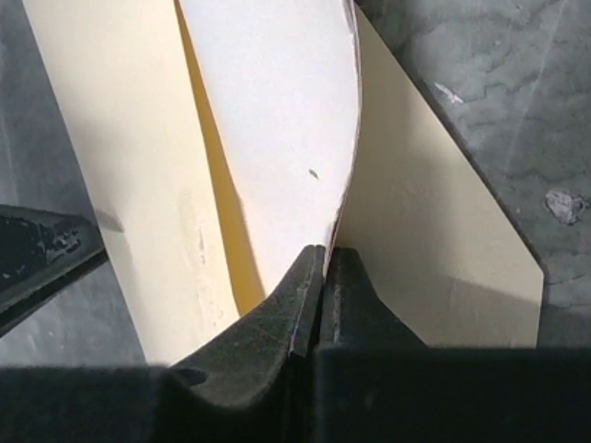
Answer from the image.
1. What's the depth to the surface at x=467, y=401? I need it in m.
0.032 m.
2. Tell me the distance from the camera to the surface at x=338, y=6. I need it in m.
0.122 m.
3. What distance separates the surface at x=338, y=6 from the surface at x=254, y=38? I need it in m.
0.027 m.
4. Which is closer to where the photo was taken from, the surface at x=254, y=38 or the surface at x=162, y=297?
The surface at x=254, y=38.
